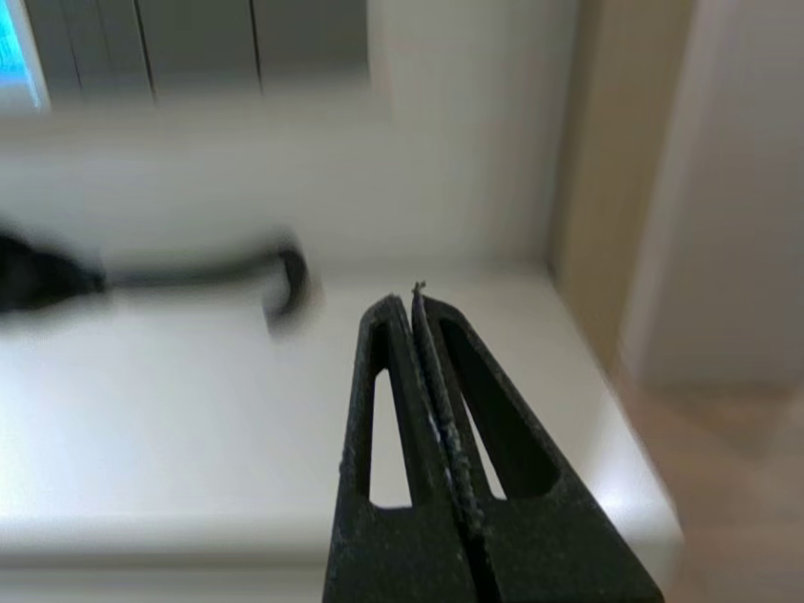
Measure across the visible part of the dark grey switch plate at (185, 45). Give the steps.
Physical size: about 8.7 cm
Endpoints: (148, 49), (253, 40)
Size in the image = sqrt((253 - 148)^2 + (49 - 40)^2) = 105 px
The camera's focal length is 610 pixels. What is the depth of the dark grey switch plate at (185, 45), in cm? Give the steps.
Distance = focal length * physical size / size in the image = 610 * 8.7 / 105 = 50.5 cm
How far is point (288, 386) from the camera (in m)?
0.412
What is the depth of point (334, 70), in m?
0.496
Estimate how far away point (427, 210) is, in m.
0.570
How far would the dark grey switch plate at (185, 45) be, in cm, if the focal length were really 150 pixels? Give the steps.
Distance = focal length * physical size / size in the image = 150 * 8.7 / 105 = 12.4 cm
